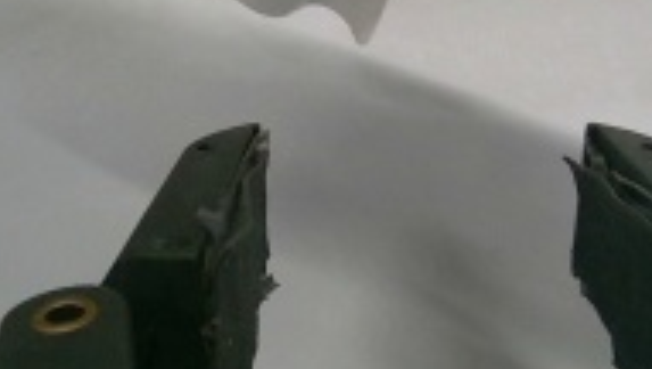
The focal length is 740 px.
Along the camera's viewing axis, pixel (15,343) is 2.6 inches out.
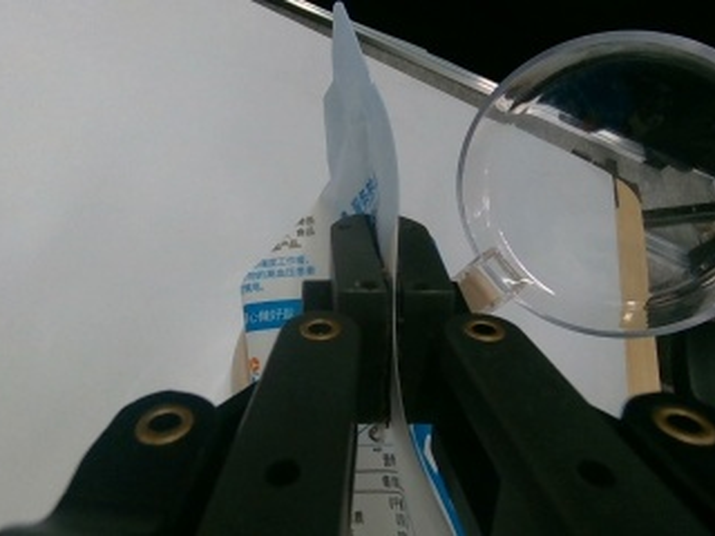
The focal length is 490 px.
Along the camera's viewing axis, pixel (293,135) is 12.0 inches out.
